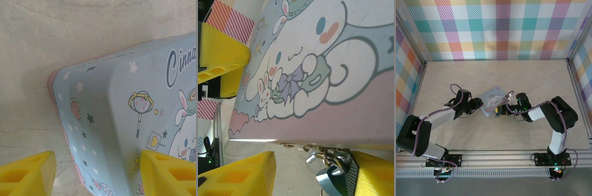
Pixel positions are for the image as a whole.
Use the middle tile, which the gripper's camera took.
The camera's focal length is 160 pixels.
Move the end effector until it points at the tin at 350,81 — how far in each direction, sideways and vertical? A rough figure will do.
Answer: Lining the jaws up with the tin at 350,81 requires a translation of 0.01 metres to the right and 0.06 metres up.
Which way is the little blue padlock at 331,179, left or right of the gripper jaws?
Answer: The side of the gripper that the little blue padlock at 331,179 is on is the right.
